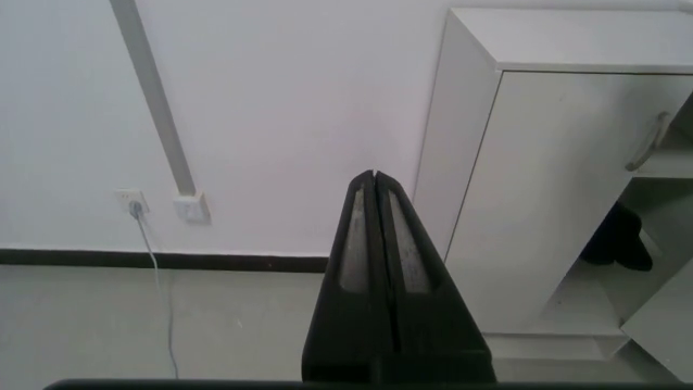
what's the gap in depth from the curved handle located at (655, 141) to the spot at pixel (67, 265)
Answer in cm. Just the number.
56.9
distance from camera to the white door panel located at (564, 195)? Answer in cm. Just the number.
47.5
Along the viewing direction, how far away is the spot at pixel (446, 239)? Answer in cm. Just the number.
54.4
What's the range from the camera to the spot at pixel (214, 193)? Answer in cm. Just the number.
80.8
Camera distance of the spot at pixel (594, 125)? Answer in cm. Just the number.
40.4
Along the viewing direction, how far away is the spot at pixel (425, 181)? Answer in cm. Just the number.
67.8
Determine whether the spot at pixel (546, 294) is located at a distance greater than 46 cm from the camera. Reply YES or NO.
YES
Calculate the distance from the spot at pixel (214, 193) to the white door panel located at (564, 195). Answer in cm. Just the number.
68.0
